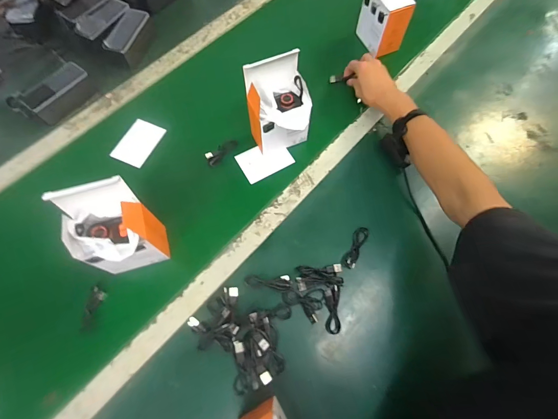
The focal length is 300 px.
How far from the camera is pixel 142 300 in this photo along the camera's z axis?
0.618 meters

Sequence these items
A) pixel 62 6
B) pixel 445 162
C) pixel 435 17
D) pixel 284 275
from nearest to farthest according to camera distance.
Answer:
pixel 445 162, pixel 284 275, pixel 62 6, pixel 435 17

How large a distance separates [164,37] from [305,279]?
2.252 feet

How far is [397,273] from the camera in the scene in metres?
0.505

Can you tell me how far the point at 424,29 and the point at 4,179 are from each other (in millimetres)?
1143

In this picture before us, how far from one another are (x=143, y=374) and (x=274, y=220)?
309 mm

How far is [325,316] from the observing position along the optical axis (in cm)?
48.0

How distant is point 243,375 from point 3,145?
713 mm

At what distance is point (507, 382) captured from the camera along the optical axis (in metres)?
0.334

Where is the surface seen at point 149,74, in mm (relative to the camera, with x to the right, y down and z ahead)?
(-289, -303, 683)

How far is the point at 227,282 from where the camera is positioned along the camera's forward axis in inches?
19.64

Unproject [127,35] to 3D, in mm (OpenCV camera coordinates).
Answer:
(-328, -377, 660)

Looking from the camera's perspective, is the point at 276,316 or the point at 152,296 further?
the point at 152,296

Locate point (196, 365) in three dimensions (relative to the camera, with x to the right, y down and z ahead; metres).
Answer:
(-0.121, 0.229, 0.448)

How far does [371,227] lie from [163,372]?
1.314 ft

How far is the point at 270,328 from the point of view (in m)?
0.472

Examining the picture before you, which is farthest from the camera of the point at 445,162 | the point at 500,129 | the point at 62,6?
the point at 62,6

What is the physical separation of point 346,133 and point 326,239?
0.227 metres

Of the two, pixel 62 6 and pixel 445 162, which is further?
pixel 62 6

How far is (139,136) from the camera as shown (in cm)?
62.0

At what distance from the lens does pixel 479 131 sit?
61.2 centimetres

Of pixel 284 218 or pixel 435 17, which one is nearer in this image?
pixel 284 218

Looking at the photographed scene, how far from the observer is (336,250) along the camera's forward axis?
52.2 cm
